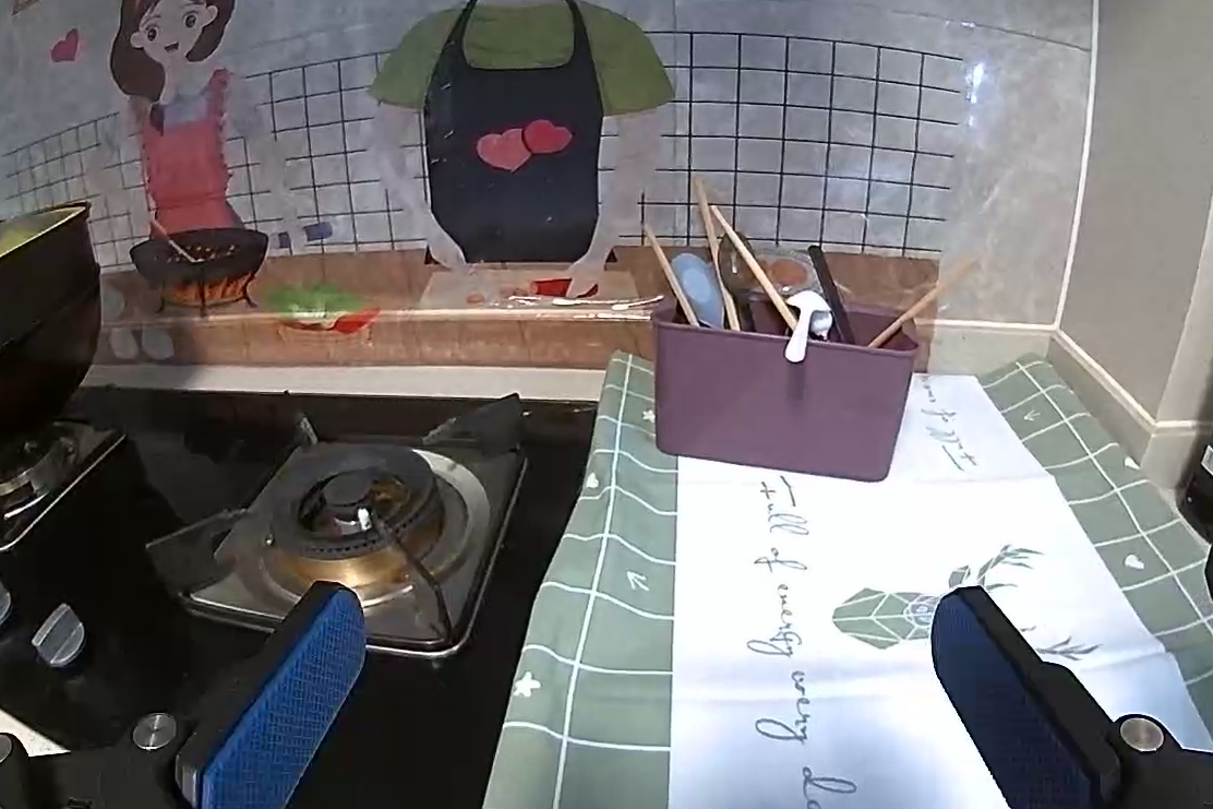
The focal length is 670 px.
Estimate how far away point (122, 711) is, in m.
0.258
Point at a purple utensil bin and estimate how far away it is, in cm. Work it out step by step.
Location: (731, 400)
Endpoints: (656, 368), (905, 397)
Size in the image = sqrt((905 - 656)**2 + (397 - 368)**2) = 251 px
Actual size ~ 17.8 cm
Distance from the camera = focal length * actual size / size in the image = 670 * 17.8 / 251 = 47.5 cm
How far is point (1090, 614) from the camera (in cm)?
33.6
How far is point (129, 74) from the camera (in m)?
0.519
